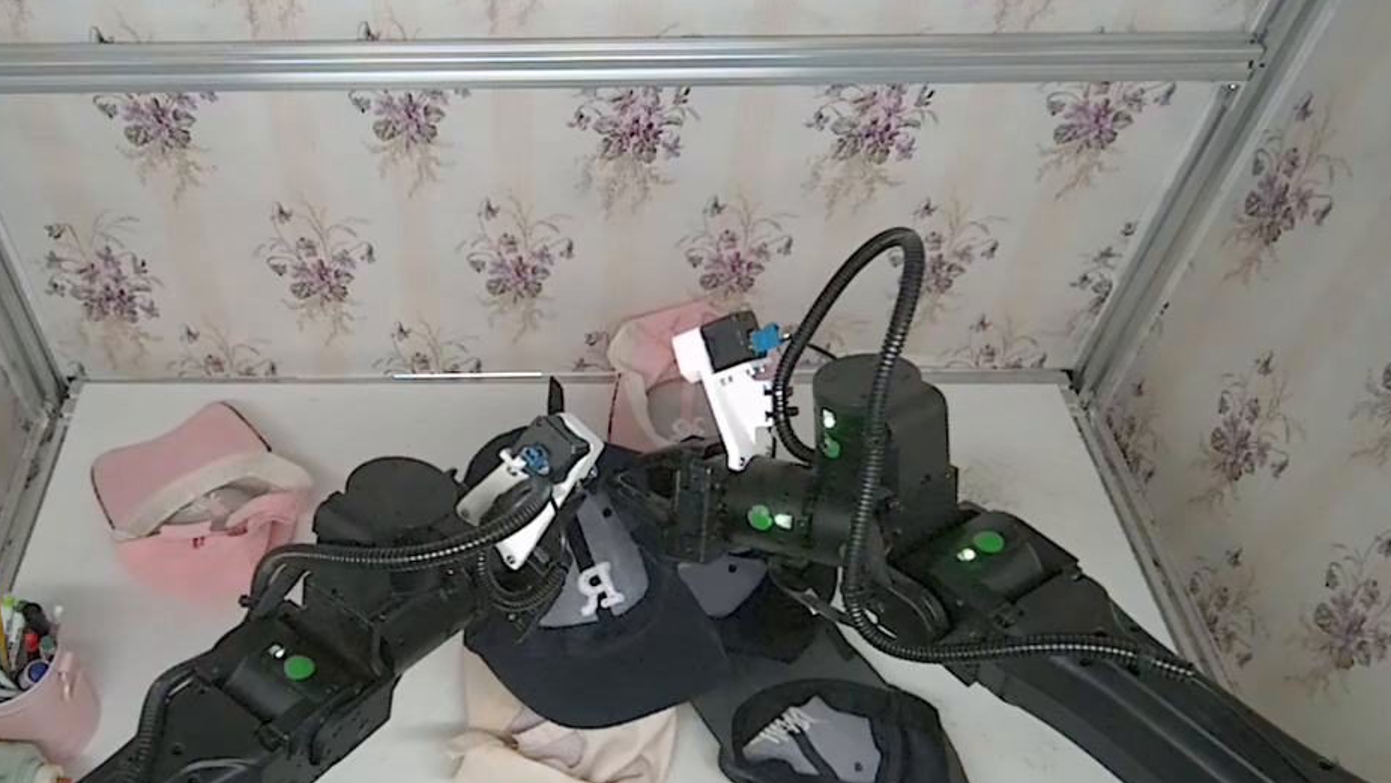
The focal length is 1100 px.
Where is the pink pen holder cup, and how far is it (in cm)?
(8, 672), 90.5 cm
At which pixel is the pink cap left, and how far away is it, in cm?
(197, 508), 111.5 cm
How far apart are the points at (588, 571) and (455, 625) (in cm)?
23.2
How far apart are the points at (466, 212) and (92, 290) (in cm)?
41.6
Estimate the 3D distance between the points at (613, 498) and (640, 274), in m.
0.51
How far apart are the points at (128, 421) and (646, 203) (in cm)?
61.0
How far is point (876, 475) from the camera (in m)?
0.57
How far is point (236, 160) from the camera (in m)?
1.08
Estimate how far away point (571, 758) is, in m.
0.94
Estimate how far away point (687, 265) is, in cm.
119.1
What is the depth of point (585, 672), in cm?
83.2
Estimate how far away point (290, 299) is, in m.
1.20
